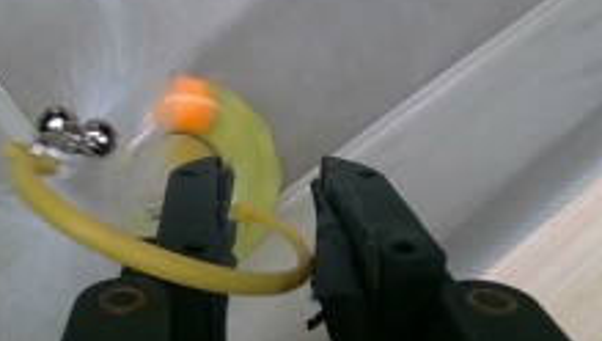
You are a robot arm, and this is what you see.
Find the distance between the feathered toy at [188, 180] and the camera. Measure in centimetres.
About 11.6 centimetres from the camera.

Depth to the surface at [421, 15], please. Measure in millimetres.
The camera is 306 millimetres from the surface at [421, 15].

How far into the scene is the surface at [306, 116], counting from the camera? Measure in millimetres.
Maybe 301 millimetres.

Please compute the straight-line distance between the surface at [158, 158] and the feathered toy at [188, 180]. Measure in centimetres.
Somewhere around 17.6 centimetres.

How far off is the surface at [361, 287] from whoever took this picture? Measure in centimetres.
About 8.5 centimetres from the camera.

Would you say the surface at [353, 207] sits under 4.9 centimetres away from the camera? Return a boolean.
False

